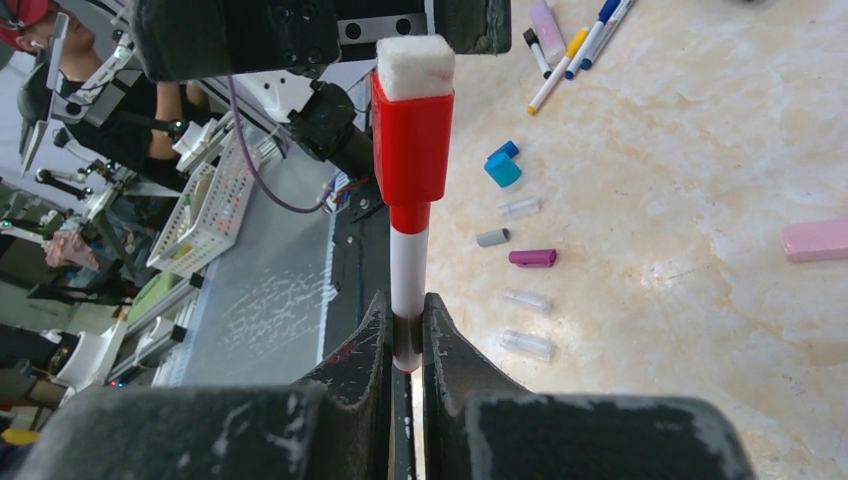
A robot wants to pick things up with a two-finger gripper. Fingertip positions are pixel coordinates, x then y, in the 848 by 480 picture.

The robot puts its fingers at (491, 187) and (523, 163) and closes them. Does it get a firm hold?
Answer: Yes

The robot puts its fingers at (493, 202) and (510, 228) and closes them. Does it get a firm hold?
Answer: No

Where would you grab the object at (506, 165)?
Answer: [[494, 188], [516, 160]]

